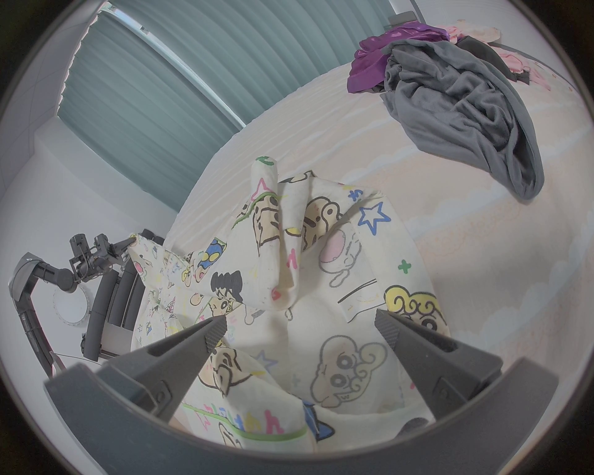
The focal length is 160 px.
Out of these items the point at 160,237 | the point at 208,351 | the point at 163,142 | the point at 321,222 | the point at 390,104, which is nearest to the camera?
the point at 208,351

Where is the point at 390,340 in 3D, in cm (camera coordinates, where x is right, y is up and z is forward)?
(4.8, -5.3, 6.7)

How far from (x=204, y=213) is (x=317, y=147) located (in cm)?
32.2

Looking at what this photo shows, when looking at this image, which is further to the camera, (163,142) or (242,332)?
(163,142)

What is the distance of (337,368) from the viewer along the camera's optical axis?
0.08m

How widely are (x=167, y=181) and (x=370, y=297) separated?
2.43 meters

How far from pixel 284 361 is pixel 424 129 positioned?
0.741 ft

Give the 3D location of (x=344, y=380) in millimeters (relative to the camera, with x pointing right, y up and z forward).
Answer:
(27, -81, 70)

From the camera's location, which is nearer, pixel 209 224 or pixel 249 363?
pixel 249 363

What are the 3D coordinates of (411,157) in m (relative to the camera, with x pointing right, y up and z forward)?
(0.105, 0.074, 0.118)

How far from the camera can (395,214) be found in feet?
0.34

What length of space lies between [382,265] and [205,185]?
73.4 cm

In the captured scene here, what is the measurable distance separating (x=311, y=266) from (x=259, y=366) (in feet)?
0.26

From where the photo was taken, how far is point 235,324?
0.14 metres

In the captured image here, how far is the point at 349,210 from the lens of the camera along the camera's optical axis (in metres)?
0.13

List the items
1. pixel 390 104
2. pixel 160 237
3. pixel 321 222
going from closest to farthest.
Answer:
1. pixel 321 222
2. pixel 390 104
3. pixel 160 237

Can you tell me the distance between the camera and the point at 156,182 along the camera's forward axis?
1.58 m

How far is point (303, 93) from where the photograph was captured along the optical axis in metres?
0.59

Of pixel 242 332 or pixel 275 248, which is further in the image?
pixel 242 332

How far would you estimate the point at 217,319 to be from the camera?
8.1cm

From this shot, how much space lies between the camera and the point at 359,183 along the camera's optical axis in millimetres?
138

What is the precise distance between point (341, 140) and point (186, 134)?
1833 millimetres

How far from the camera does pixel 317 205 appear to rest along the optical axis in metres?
0.12
